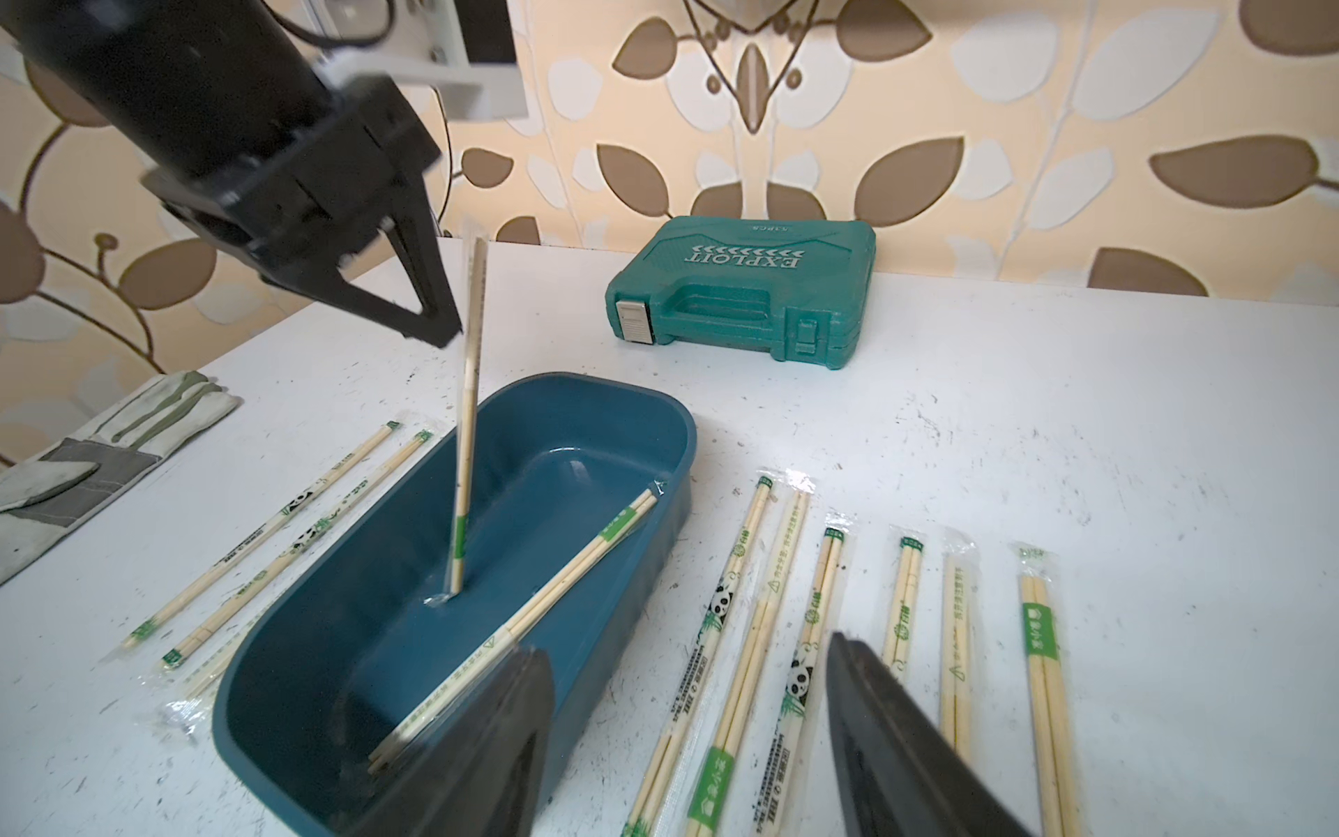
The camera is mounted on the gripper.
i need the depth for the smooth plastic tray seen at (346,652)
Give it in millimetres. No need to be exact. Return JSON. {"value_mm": 271}
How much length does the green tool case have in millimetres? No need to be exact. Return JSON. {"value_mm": 239}
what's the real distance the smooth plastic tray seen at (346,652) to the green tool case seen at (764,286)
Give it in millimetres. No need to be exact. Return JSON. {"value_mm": 396}
